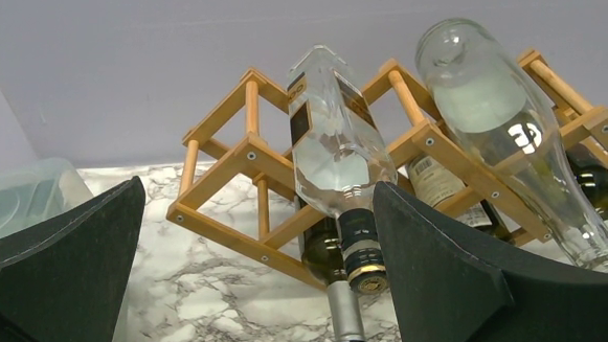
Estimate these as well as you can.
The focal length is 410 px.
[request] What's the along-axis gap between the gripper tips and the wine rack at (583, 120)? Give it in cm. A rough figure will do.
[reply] about 16 centimeters
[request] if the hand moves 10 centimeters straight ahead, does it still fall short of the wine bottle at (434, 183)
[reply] yes
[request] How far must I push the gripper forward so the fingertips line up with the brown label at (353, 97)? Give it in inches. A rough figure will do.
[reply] about 8 inches
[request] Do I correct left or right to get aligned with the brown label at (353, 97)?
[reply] right
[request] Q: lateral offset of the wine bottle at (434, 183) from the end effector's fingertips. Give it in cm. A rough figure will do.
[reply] 19 centimeters right
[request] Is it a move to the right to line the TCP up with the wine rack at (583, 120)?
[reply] yes
